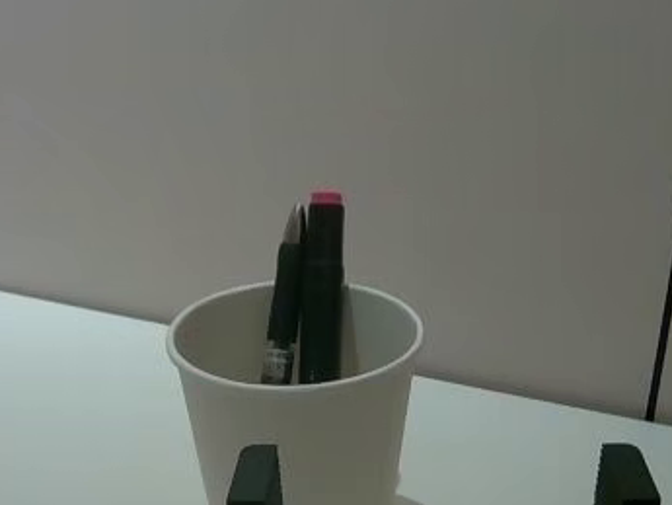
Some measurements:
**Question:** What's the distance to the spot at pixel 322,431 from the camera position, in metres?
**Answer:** 0.233

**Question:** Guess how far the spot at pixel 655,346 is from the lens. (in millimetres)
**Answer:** 401

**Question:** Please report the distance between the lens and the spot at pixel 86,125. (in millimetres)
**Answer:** 516

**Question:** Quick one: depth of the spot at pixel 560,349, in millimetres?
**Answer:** 426

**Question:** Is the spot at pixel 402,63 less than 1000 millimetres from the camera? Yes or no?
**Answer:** Yes.

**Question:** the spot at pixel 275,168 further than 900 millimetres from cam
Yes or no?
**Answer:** No.

